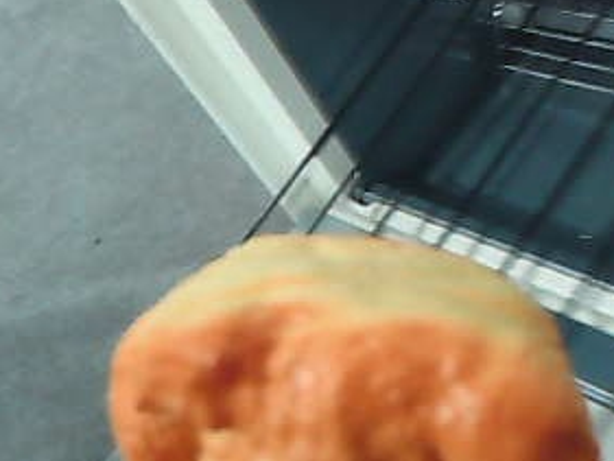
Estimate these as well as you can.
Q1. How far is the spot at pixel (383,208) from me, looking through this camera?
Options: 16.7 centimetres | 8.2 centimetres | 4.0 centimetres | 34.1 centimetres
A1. 34.1 centimetres

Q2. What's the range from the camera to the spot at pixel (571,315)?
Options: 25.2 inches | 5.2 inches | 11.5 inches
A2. 11.5 inches

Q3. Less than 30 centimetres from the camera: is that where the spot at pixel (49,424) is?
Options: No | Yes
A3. No

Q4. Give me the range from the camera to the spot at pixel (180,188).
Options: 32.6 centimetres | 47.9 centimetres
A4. 47.9 centimetres

